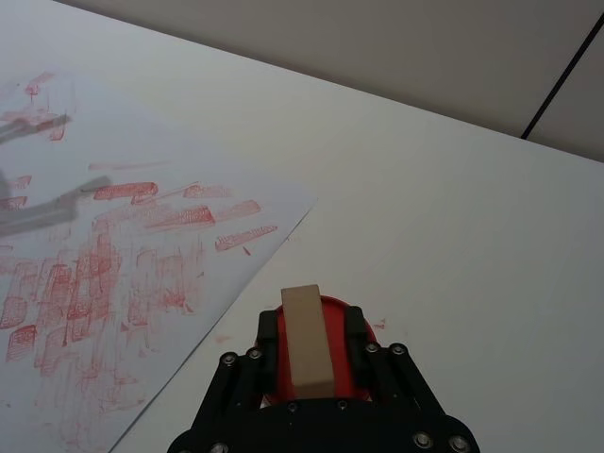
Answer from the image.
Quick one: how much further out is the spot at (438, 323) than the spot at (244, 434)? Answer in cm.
11.4
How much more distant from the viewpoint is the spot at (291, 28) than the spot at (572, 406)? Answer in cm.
14.7
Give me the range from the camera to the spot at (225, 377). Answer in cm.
13.5
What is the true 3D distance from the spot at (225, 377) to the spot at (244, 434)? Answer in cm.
3.7
